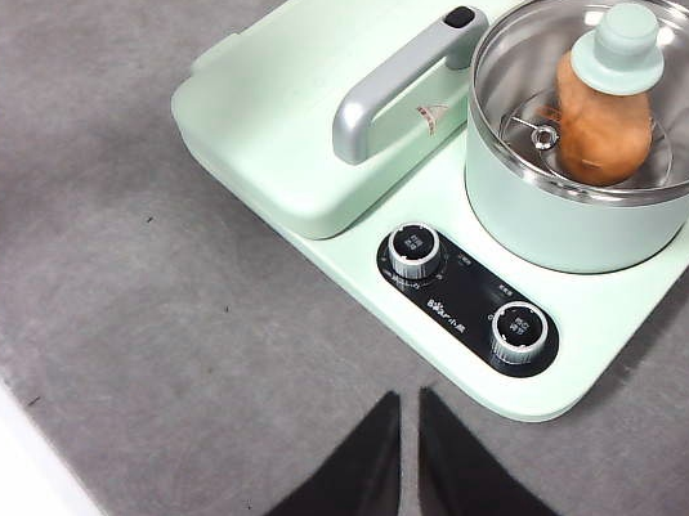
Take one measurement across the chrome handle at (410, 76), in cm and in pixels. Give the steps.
True size ≈ 13.6 cm
Edge pixels: (334, 146), (480, 13)
Size in pixels = √((480 - 334)² + (146 - 13)²) = 197 px
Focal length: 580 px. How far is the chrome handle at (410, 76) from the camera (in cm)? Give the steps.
Depth = focal length × true size / size in pixels = 580 × 13.6 / 197 = 40.0 cm
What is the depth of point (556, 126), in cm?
38.0
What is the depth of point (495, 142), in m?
0.318
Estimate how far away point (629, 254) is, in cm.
35.6
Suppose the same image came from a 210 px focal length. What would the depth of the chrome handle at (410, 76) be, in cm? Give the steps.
Depth = focal length × true size / size in pixels = 210 × 13.6 / 197 = 14.5 cm
